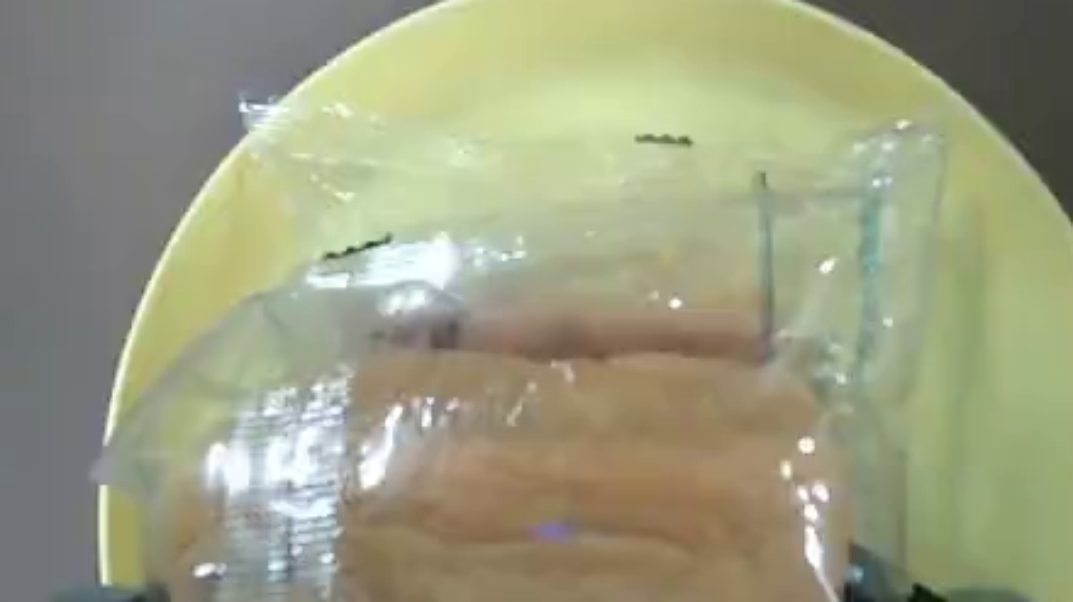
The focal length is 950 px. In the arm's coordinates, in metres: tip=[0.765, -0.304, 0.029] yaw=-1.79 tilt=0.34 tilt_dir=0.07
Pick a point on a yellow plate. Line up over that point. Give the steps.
Yellow plate: at (1035, 483)
Going straight down, the gripper lands at: (573, 473)
Offset right in the picture ≈ 0.079 m
Offset up in the picture ≈ -0.003 m
Picture right, in the arm's axes = (cos(yaw), sin(yaw)) = (cos(-1.79), sin(-1.79)) = (-0.217, -0.976)
Picture up, in the arm's axes = (-sin(yaw), cos(yaw)) = (0.976, -0.217)
Move = offset right × picture right + offset up × picture up = 0.079 × (-0.217, -0.976) + (-0.003) × (0.976, -0.217) = (-0.020, -0.076) m
New position = tip + move = (0.765, -0.304) + (-0.020, -0.076) = (0.745, -0.380) m
Length of the move = √((-0.020)² + (-0.076)²) = 0.079 m
Lined up before the move (within 0.02 m)? 0.079 ≥ 0.02, so no
